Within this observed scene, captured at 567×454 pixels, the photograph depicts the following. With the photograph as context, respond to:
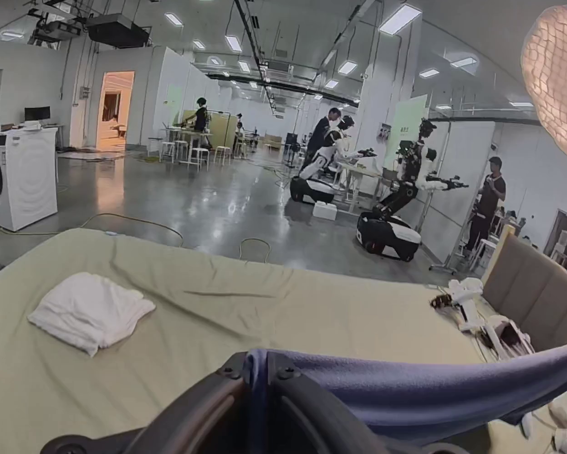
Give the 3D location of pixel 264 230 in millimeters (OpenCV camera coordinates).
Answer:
(-189, 34, 2620)

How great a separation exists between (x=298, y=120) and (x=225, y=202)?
412.6 centimetres

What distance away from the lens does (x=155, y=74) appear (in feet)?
17.29

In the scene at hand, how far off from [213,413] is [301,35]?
7.76 m

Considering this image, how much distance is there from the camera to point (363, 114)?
5.34 meters

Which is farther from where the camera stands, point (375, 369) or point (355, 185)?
point (355, 185)

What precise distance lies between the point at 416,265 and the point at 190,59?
7.17m

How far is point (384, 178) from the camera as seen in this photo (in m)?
3.41

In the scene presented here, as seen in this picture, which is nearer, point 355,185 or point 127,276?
point 127,276

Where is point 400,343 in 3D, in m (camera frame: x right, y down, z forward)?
(0.348, 0.329, 0.652)

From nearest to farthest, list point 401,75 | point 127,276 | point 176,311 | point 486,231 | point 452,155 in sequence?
point 176,311 → point 127,276 → point 452,155 → point 486,231 → point 401,75

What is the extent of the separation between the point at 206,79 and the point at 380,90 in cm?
433.6

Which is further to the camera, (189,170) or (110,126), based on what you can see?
(110,126)

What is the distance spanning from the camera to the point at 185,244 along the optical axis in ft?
6.41

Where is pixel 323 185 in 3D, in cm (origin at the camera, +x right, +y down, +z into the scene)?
(62.5, -64.3, 396.6)

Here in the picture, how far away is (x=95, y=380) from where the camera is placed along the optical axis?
0.33 meters

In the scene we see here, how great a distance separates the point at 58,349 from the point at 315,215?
10.760ft

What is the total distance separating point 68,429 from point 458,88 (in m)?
8.50

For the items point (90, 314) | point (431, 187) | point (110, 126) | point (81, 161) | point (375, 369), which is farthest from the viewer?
point (110, 126)

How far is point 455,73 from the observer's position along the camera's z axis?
5312 mm

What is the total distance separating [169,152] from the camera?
18.021ft

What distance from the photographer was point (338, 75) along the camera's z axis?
6.17 metres

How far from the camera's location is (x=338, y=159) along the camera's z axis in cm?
390.7
